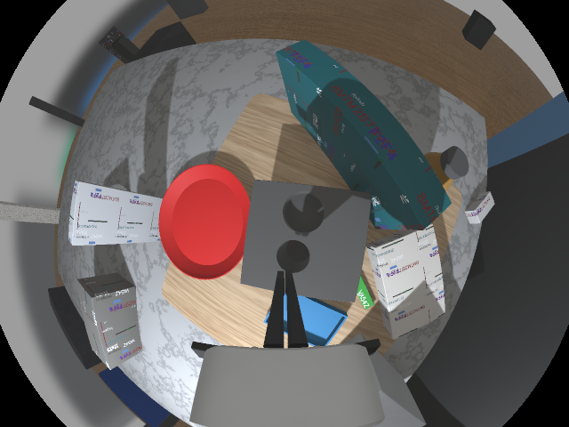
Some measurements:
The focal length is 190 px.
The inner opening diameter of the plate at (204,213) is 186 mm.
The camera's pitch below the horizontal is 80°.
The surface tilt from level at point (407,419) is 1°.
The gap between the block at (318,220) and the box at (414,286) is 19 mm.
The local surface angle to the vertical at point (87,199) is 0°.
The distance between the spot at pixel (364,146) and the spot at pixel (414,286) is 193 mm.
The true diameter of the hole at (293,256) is 36 mm.
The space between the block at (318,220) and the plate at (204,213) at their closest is 11 mm.
